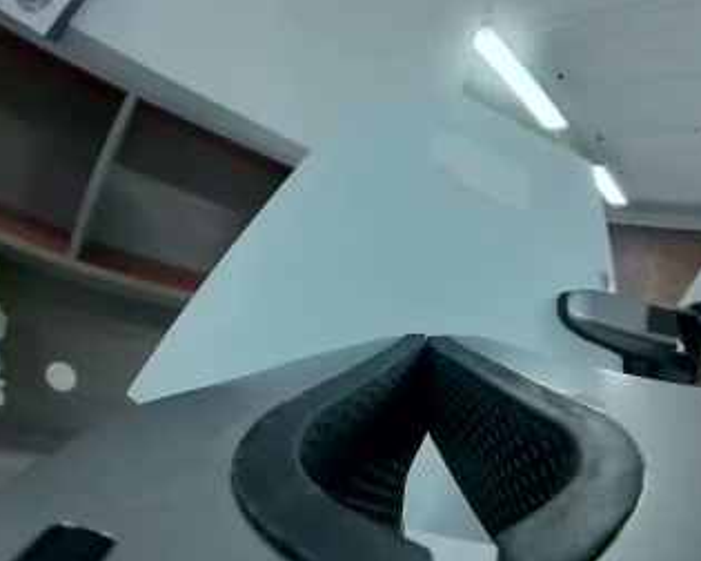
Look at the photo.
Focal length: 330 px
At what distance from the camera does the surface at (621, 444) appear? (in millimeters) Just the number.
54

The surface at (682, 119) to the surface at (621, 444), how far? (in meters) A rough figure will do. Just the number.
3.38

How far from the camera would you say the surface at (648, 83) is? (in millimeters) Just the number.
1557

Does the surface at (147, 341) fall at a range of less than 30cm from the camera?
Nope.

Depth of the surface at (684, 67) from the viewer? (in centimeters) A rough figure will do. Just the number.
125

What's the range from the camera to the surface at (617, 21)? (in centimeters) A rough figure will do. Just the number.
118

